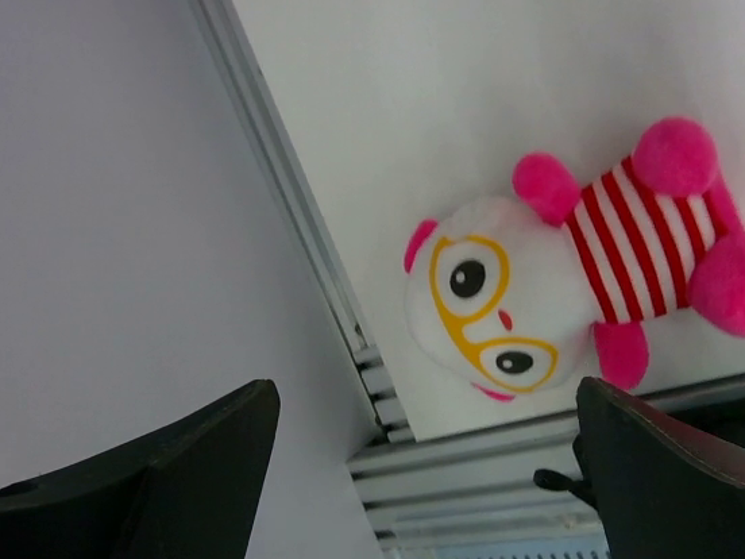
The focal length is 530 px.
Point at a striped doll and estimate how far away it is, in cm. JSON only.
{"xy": [543, 273], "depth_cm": 26.5}
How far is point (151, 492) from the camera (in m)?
0.08
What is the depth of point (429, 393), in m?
0.41
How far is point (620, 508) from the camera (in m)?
0.12
